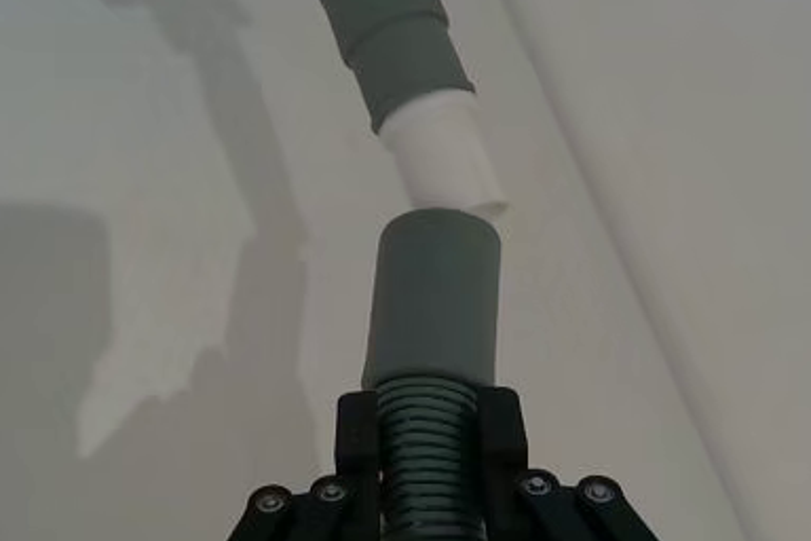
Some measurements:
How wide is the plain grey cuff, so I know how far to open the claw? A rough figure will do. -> about 26 millimetres
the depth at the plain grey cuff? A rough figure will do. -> about 175 millimetres
